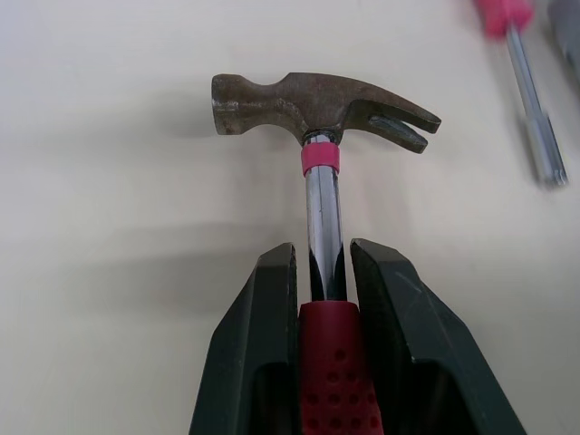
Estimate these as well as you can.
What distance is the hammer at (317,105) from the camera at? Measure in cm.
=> ~11.2 centimeters
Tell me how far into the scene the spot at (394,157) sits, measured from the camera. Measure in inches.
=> ~5.5 inches
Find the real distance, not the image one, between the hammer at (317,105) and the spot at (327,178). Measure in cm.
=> ~2.6 centimeters
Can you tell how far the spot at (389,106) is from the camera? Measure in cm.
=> ~11.7 centimeters
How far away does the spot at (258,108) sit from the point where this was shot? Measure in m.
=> ~0.114 meters
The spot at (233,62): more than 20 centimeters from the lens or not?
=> no
